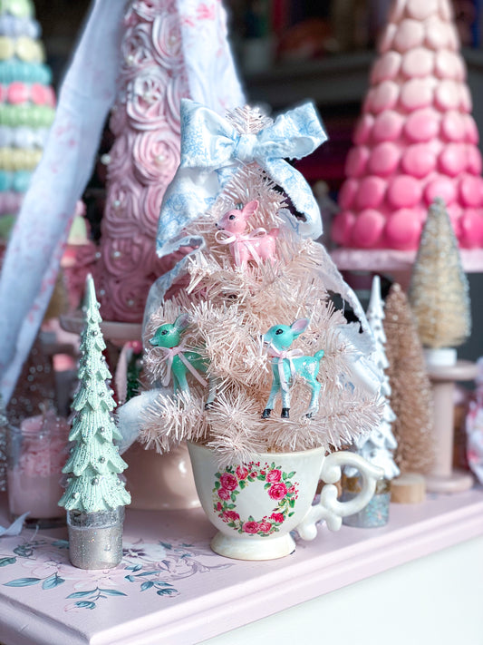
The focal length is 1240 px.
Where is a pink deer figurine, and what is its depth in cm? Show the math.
Location: (245, 240)
Edges: (227, 211), (268, 259)
Size in pixels = √((268 - 227)² + (259 - 211)²) = 63 px
Real size ≈ 4.5 cm
Depth = focal length · real size / size in pixels = 1240 · 4.5 / 63 = 88.6 cm
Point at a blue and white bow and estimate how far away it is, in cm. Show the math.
Location: (229, 155)
Edges: (164, 197), (325, 135)
Size in pixels = √((325 - 164)² + (197 - 135)²) = 173 px
Real size ≈ 12.5 cm
Depth = focal length · real size / size in pixels = 1240 · 12.5 / 173 = 89.6 cm
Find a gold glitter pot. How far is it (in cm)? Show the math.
Location: (95, 538)
Edges: (85, 568), (105, 511)
Size in pixels = √((105 - 85)² + (568 - 511)²) = 60 px
Real size ≈ 4.2 cm
Depth = focal length · real size / size in pixels = 1240 · 4.2 / 60 = 86.8 cm
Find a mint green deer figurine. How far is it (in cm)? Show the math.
Location: (291, 366)
Edges: (287, 325), (289, 416)
Size in pixels = √((289 - 287)² + (416 - 325)²) = 91 px
Real size ≈ 6.2 cm
Depth = focal length · real size / size in pixels = 1240 · 6.2 / 91 = 84.5 cm
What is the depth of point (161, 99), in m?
1.035
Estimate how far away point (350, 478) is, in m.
0.968
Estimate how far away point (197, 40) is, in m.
1.021
